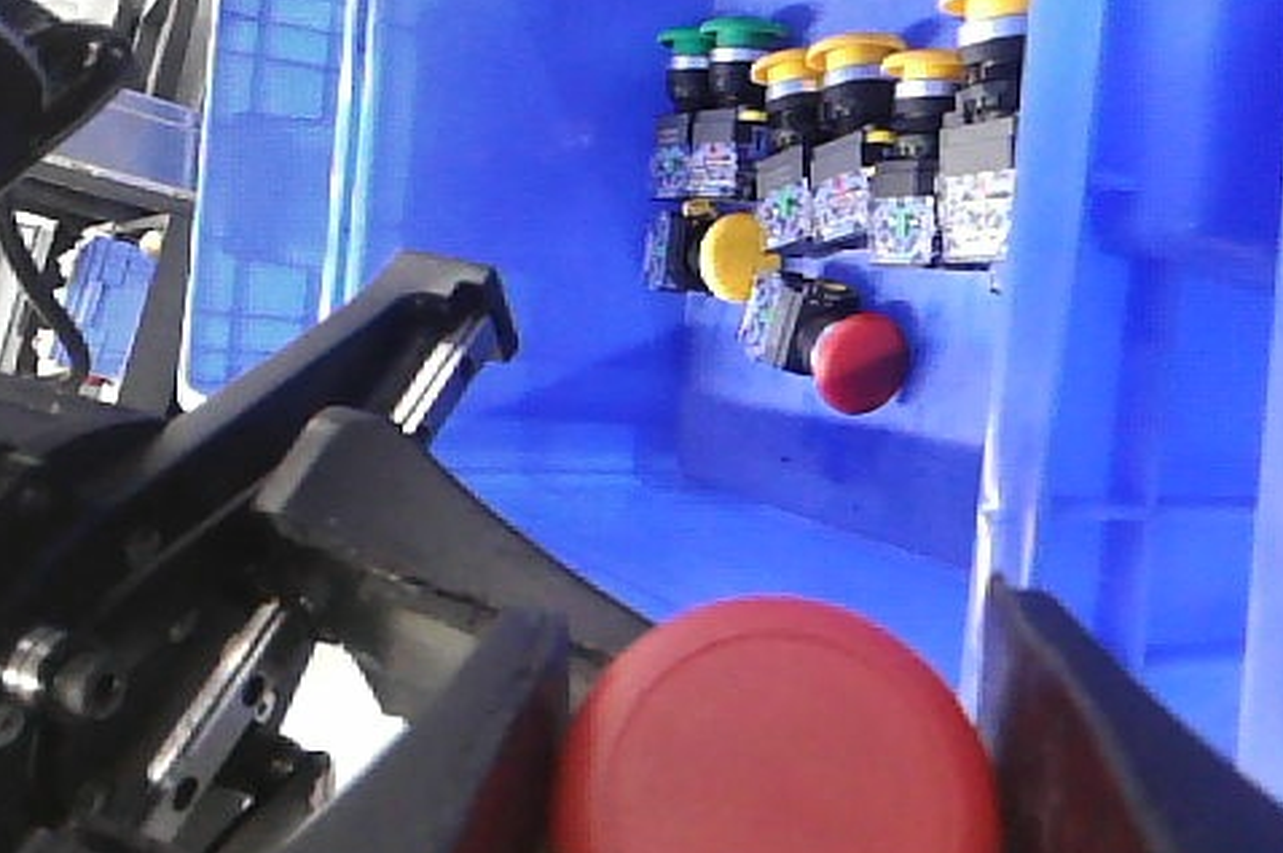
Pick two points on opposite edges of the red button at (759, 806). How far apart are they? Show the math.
True size ≈ 3.3 cm
Endpoints: (556, 806), (994, 806)
Apparent size = 994 - 556 = 438 px
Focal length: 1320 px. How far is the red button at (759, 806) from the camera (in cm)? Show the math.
Distance = focal length × true size / apparent size = 1320 × 3.3 / 438 = 9.9 cm
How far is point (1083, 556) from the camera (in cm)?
20.8
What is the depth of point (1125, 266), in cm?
21.1
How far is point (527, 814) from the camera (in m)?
0.094
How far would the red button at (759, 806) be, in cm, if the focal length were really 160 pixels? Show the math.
Distance = focal length × true size / apparent size = 160 × 3.3 / 438 = 1.2 cm
